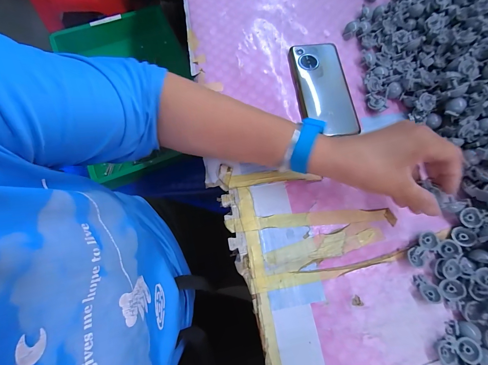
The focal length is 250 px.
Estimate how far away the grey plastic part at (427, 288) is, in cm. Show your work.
Edge pixels: (413, 275), (440, 302)
True size parallel to the image plane ≈ 4.5 cm
Size in the image = √((440 − 413)² + (302 − 275)²) = 38 px
Depth = focal length × true size ÷ size in the image = 250 × 4.5 ÷ 38 = 29.6 cm
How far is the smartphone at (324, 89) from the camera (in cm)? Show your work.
Edge pixels: (305, 45), (333, 136)
True size parallel to the image plane ≈ 14.8 cm
Size in the image = √((333 − 305)² + (136 − 45)²) = 95 px
Depth = focal length × true size ÷ size in the image = 250 × 14.8 ÷ 95 = 38.9 cm
